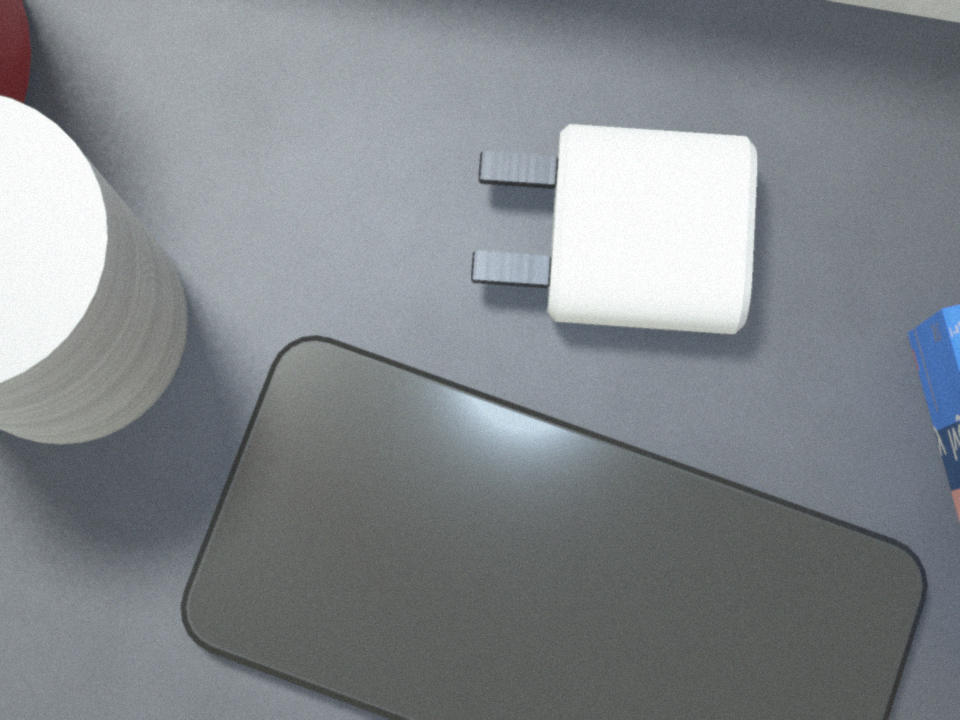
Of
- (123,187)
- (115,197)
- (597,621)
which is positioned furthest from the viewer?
(123,187)

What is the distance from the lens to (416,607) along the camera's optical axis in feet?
1.119

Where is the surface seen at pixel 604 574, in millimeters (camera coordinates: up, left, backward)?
(-45, -26, -342)

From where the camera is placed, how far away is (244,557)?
343 millimetres

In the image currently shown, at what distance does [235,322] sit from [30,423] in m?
0.055

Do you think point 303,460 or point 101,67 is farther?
point 101,67

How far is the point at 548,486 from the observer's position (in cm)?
34.5

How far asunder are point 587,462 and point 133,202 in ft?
0.380

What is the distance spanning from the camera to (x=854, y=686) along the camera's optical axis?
1.110 ft

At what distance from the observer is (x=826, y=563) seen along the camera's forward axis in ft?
1.123

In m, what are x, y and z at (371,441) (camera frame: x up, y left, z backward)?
(-0.017, 0.023, -0.347)

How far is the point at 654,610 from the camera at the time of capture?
1.118ft

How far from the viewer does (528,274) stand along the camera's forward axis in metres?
0.348

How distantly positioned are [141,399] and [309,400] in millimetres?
35

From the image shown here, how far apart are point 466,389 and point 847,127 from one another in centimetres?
10.4

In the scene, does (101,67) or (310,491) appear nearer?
(310,491)

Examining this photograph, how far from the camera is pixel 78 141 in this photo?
1.201 ft
